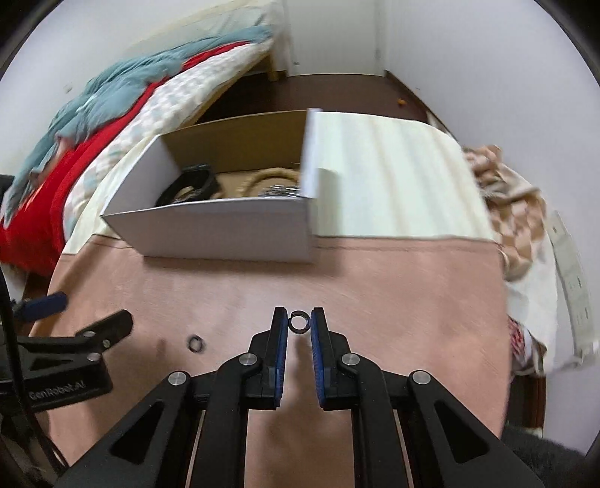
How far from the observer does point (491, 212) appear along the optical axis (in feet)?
1.557

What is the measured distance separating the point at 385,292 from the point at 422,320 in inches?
1.39

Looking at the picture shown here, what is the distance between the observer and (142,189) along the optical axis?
0.188 metres

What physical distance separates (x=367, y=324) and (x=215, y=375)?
11.3 cm

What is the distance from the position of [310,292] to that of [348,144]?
19.1 cm

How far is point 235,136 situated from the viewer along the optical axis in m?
0.205

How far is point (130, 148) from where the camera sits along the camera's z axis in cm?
36.1

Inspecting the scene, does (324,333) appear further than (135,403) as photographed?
No

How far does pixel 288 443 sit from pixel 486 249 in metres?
0.228

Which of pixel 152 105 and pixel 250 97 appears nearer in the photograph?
pixel 152 105

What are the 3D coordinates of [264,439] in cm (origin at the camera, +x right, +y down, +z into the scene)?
(-2.2, 11.9, 11.4)

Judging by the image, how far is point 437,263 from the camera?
0.540 feet

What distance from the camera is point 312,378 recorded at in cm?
13.4

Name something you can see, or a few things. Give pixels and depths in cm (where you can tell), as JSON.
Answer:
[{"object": "small dark ring", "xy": [299, 322]}, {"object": "pale cream cloth", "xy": [383, 169], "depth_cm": 22.5}, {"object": "white cardboard box", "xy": [210, 229], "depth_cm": 14.8}]

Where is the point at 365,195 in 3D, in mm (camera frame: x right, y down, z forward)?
(64, -56, 208)

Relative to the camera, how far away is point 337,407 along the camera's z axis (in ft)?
0.197

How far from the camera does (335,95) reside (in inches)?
53.11

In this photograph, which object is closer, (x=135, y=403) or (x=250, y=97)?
(x=135, y=403)
